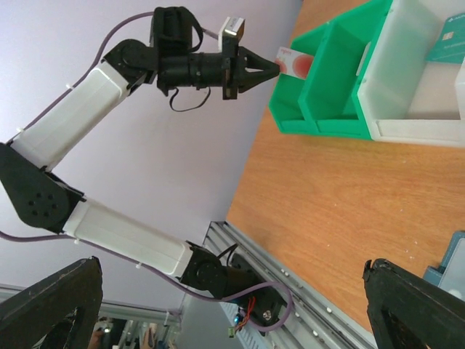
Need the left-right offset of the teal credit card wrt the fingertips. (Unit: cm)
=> right by 24.8
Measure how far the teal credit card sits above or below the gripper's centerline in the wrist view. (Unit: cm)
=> up by 5.7
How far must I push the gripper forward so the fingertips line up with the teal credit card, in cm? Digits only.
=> 28.7
